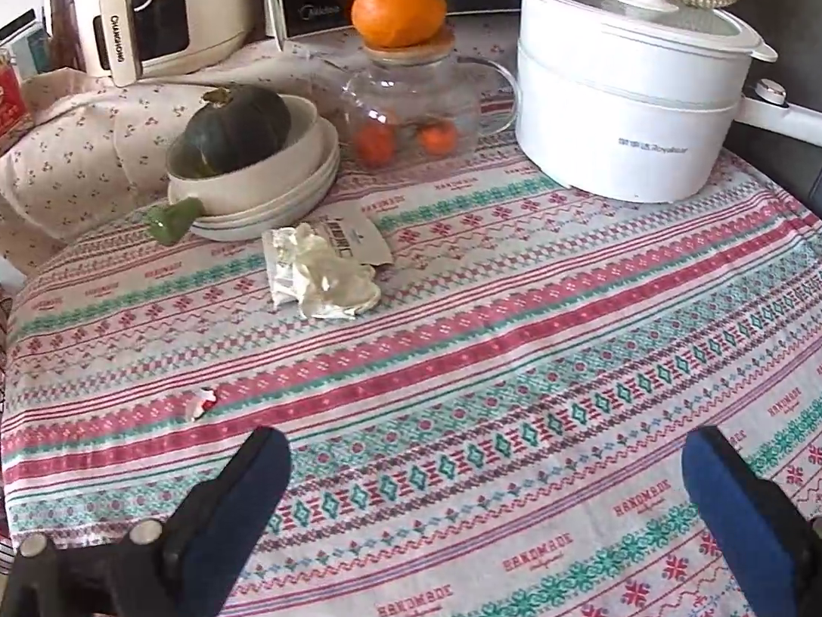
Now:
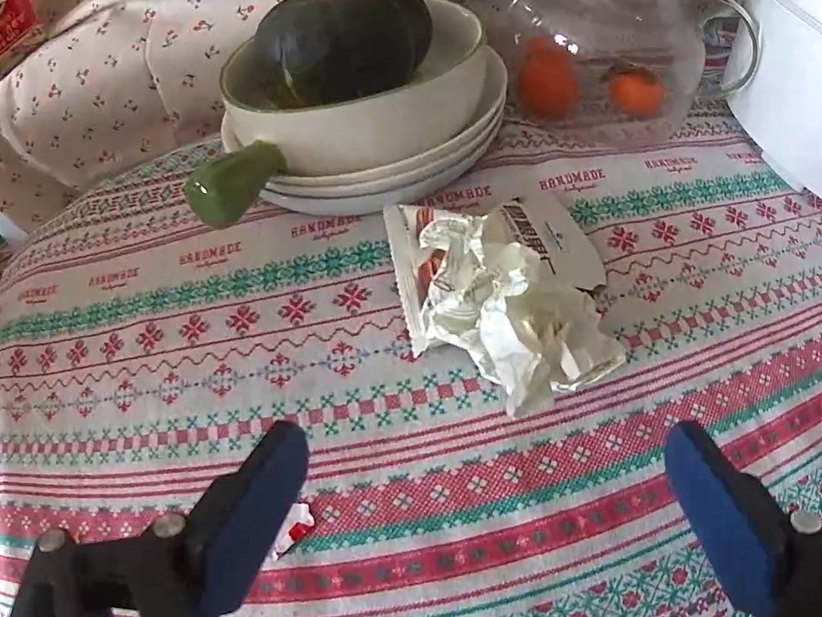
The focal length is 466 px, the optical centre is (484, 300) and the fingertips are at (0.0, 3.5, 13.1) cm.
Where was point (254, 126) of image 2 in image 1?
[187, 189]
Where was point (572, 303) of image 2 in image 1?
[347, 267]
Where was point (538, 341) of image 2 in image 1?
[317, 287]
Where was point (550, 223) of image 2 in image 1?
[356, 230]
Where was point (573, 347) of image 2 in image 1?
[343, 290]
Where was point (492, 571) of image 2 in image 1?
[306, 418]
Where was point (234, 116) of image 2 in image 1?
[175, 184]
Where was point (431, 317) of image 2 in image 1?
[277, 282]
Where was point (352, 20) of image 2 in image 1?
[237, 120]
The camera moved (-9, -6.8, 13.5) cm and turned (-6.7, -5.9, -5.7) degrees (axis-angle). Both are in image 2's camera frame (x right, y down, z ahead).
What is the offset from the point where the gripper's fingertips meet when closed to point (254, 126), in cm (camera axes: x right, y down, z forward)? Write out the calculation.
In image 1: (187, 189)
Lens distortion: too large to triangulate
Estimated depth ≈ 18.7 cm
Right of the camera ≈ -10.7 cm
Down from the camera ≈ -8.1 cm
Offset = (right, down, depth) - fingertips = (-10.7, -8.1, 18.7) - (0.0, 3.5, 13.1) = (-10.7, -11.6, 5.6) cm
Is that point where the fingertips would close? no
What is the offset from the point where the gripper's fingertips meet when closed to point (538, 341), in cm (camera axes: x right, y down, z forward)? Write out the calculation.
In image 1: (317, 287)
Lens distortion: too large to triangulate
Estimated depth ≈ 13.7 cm
Right of the camera = (x - centre x) · depth / focal length = (538 - 484) · 13.7 / 466 = 1.6 cm
Down from the camera = (y - centre y) · depth / focal length = (341 - 300) · 13.7 / 466 = 1.2 cm
Offset = (right, down, depth) - fingertips = (1.6, 1.2, 13.7) - (0.0, 3.5, 13.1) = (1.6, -2.3, 0.6) cm
Is that point where the fingertips would close? no
